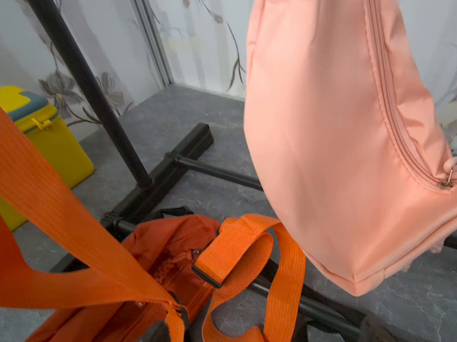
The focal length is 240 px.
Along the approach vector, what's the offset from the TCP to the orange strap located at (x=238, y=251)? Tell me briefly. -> Approx. 154 mm.
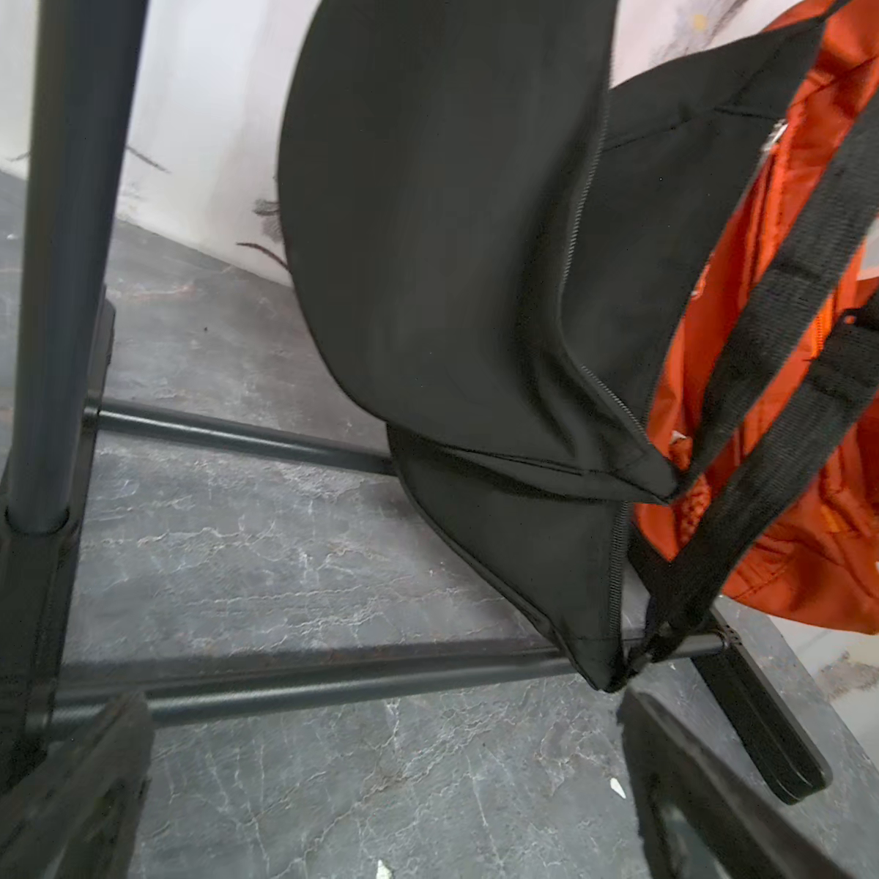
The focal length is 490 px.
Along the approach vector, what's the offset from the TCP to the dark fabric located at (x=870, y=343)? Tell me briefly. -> Approx. 163 mm.
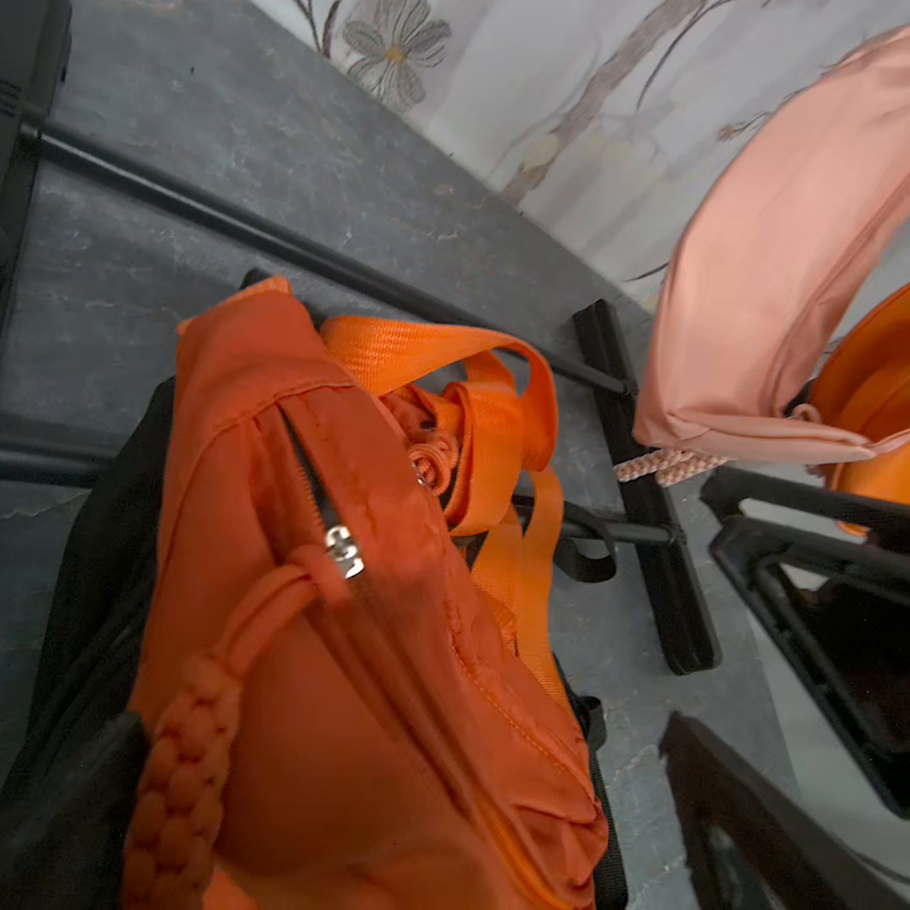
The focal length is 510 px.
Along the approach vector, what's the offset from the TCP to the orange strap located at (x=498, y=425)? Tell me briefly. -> Approx. 185 mm.
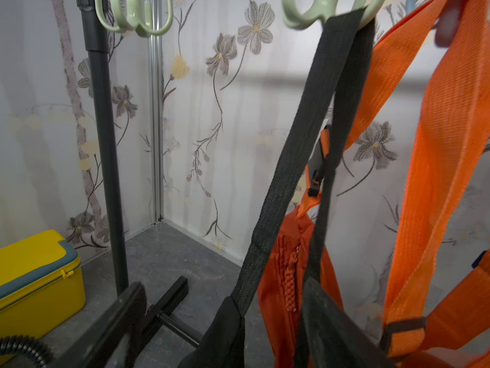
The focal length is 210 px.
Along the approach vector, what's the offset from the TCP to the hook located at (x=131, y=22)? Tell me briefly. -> Approx. 193 mm.
